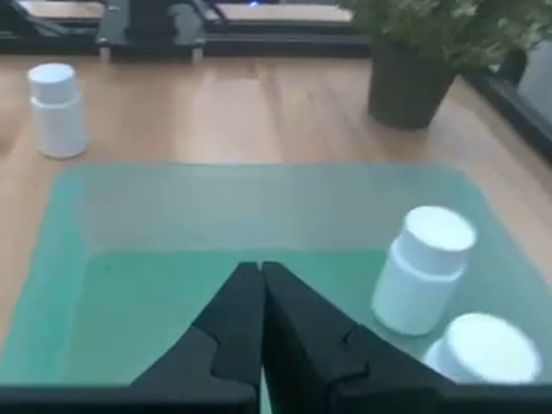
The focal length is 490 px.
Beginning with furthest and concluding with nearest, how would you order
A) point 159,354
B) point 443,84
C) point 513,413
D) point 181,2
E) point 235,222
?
point 181,2 > point 443,84 > point 235,222 > point 159,354 > point 513,413

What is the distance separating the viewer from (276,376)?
0.287 ft

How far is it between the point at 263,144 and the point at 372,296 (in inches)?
7.40

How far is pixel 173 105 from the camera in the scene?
19.39 inches

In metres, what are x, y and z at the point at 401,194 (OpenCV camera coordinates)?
(0.079, -0.008, 0.332)

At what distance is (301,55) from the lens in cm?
61.2

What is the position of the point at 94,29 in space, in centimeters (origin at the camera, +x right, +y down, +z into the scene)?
(-21.7, -21.2, 57.1)

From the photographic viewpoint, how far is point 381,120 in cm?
50.6

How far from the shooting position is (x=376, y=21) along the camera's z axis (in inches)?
15.88

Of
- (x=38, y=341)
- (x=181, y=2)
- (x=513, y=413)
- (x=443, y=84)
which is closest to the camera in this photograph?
(x=513, y=413)

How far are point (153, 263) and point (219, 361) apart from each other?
0.270m

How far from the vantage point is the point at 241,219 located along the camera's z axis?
1.079 ft

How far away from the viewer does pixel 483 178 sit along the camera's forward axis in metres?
0.450

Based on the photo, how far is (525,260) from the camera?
0.869 feet

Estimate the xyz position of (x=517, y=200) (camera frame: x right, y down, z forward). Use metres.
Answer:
(0.195, -0.005, 0.428)

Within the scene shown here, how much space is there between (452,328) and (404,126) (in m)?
0.311

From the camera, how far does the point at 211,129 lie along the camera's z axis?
464mm

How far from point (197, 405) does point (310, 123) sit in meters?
0.470

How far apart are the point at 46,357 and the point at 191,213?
0.125 m

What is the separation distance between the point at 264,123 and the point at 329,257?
0.182 metres

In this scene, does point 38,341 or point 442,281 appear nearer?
point 38,341

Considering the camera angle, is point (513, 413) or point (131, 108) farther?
point (131, 108)

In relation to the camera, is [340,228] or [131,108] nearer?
[340,228]
